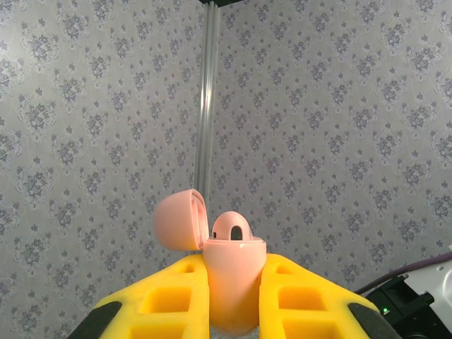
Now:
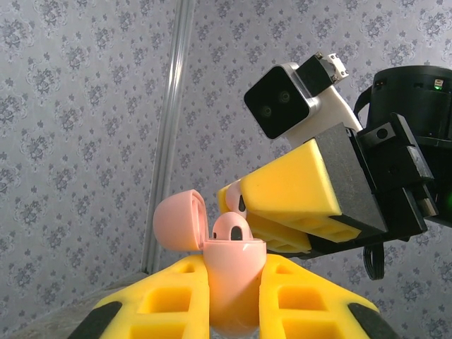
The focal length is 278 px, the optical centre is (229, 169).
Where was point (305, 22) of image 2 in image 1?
[324, 40]
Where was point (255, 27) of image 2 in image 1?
[276, 50]
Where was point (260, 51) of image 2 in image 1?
[283, 72]
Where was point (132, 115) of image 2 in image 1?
[170, 144]
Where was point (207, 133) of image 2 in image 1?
[240, 154]
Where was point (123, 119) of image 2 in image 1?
[162, 148]
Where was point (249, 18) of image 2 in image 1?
[270, 42]
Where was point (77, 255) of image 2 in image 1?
[130, 276]
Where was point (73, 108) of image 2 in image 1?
[119, 145]
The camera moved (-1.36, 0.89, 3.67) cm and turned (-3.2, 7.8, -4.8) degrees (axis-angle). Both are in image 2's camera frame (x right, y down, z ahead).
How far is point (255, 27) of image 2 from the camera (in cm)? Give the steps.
In image 1: (276, 50)
Lens distortion: small
Corrected for the turn = (276, 50) rotated by (3.2, -7.8, 4.8) degrees = (249, 36)
Shift in y = 36 - 27 = 9 px, too small to triangulate
Depth by eye ~ 76.7 cm
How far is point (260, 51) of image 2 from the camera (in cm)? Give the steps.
In image 1: (283, 72)
Lens distortion: small
Corrected for the turn = (283, 72) rotated by (3.2, -7.8, 4.8) degrees = (254, 60)
Shift in y = 60 - 51 = 9 px, too small to triangulate
Depth by eye ~ 76.2 cm
